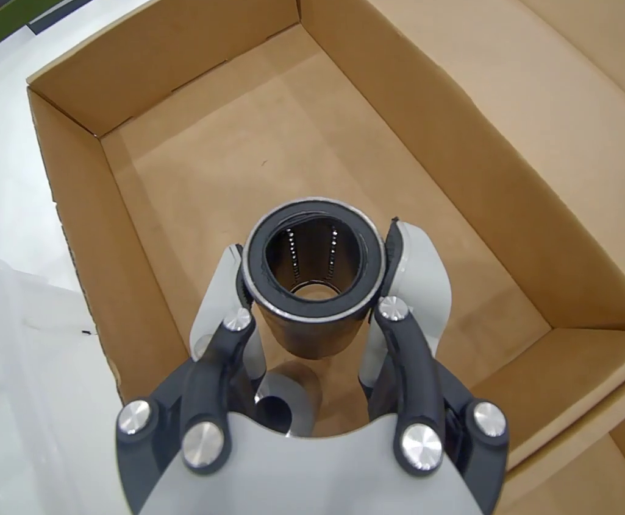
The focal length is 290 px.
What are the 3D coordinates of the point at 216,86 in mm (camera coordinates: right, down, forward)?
(-80, -142, 236)

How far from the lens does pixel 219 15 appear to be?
0.675ft

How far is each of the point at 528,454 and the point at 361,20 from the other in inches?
9.25

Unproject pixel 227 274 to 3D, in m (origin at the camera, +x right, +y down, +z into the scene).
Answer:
(-0.031, 0.006, 0.109)

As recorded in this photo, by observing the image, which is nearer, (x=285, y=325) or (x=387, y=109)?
(x=285, y=325)

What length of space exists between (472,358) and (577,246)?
0.272ft

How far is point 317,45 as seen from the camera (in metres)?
0.231

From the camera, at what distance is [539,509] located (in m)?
0.144

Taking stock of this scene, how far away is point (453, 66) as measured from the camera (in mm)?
140

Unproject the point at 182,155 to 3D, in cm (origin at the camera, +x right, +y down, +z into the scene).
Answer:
(-10.1, -7.9, 22.5)

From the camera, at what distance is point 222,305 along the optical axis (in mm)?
100

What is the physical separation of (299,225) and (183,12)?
19.7 centimetres

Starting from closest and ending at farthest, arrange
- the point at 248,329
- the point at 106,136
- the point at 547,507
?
the point at 248,329, the point at 547,507, the point at 106,136

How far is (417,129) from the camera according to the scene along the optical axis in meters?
0.178

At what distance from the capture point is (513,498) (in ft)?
0.316

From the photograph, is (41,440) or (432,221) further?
(432,221)

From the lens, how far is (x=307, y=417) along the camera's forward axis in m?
0.128

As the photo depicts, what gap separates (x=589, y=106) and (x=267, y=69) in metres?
0.236

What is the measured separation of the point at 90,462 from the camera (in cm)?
11.0

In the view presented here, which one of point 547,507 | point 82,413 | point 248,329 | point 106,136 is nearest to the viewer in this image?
point 248,329

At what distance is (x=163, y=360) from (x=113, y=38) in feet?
0.697

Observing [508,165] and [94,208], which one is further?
[94,208]

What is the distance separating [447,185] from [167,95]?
0.767 ft
